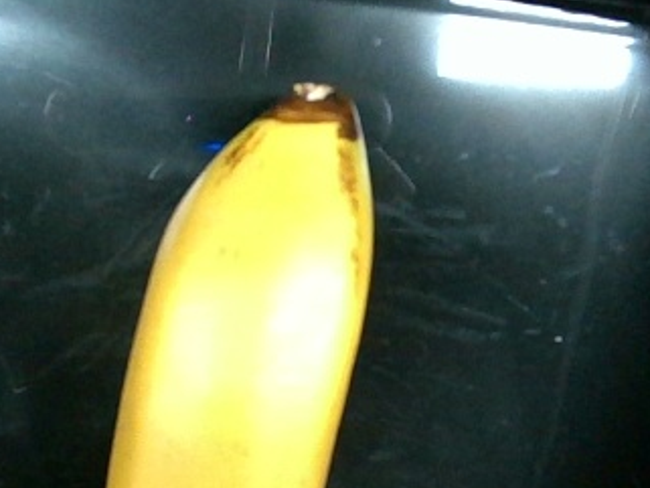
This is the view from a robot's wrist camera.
Measure the straight-line distance from the spot at (551, 405) to the banana @ (235, 434). Use cm.
about 7.4cm
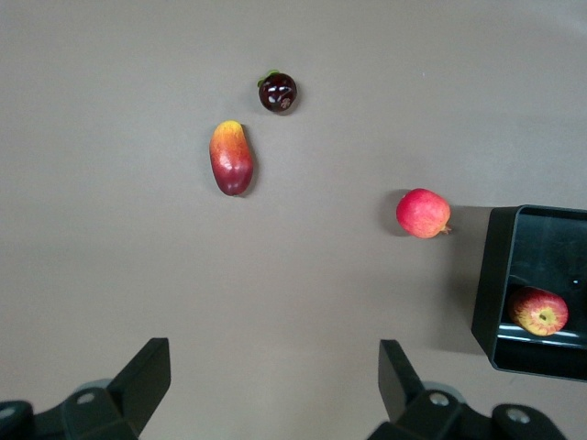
Measure the straight-line distance from the spot at (320, 378) to the apple @ (538, 312). Use cm.
about 37.2cm
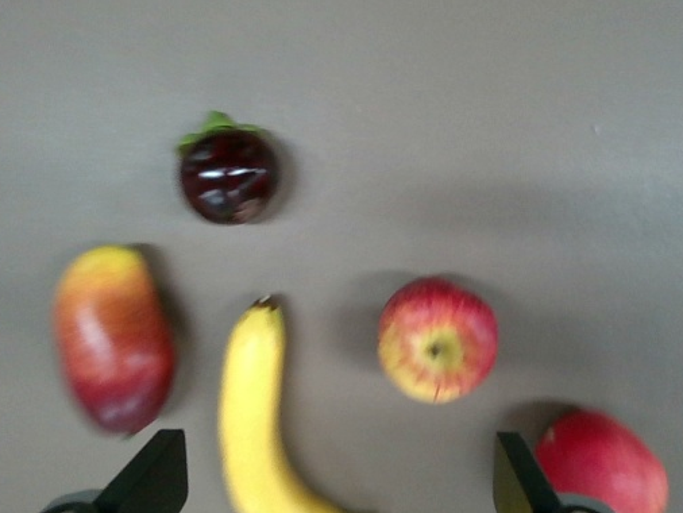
Measure the straight-line distance from the banana @ (262, 431) to the apple @ (438, 340). Use cm.
about 13.3cm
